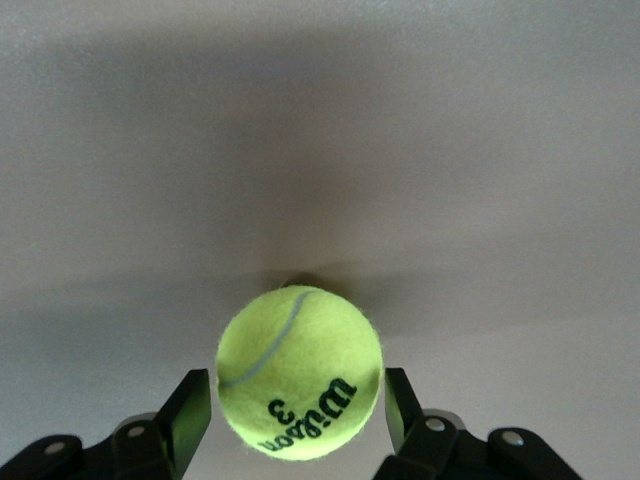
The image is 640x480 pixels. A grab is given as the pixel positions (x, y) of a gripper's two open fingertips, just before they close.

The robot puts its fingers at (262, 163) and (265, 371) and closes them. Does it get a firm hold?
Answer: No

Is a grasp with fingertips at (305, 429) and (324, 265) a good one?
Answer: Yes

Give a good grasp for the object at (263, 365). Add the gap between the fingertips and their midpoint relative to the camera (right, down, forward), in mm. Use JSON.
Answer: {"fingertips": [[191, 347], [394, 369]], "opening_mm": 82, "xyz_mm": [-11, 47, 155]}

